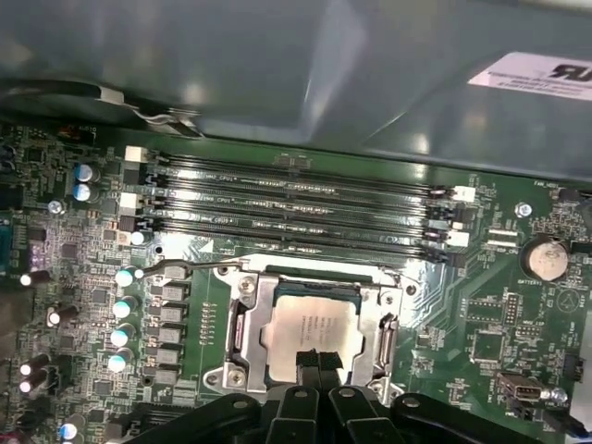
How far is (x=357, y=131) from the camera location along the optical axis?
0.140m

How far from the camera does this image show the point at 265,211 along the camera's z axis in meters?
0.179

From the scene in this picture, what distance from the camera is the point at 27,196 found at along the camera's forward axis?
0.176m

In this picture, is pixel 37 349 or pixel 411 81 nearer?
pixel 411 81

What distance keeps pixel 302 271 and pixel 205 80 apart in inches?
4.03

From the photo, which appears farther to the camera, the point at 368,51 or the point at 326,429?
the point at 326,429

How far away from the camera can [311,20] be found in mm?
66

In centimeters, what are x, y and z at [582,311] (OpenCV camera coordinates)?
(15.2, 4.5, 19.2)

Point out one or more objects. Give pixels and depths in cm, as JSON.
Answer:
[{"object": "coin battery", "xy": [543, 259], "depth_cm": 18.2}, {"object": "cpu", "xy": [311, 326], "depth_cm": 17.7}, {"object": "green motherboard", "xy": [83, 304], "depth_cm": 18.0}]

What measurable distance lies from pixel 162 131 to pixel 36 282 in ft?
0.303

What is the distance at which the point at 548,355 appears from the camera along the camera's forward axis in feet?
0.632

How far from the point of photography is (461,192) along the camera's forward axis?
16.7 centimetres

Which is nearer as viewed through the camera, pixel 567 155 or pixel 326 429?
pixel 326 429

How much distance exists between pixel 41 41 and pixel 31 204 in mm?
111

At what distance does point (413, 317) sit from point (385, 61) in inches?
5.70

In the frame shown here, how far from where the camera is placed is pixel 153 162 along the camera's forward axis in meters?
0.165

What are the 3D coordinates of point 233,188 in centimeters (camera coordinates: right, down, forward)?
(-3.0, -1.9, 17.8)

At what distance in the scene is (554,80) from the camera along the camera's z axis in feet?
0.237
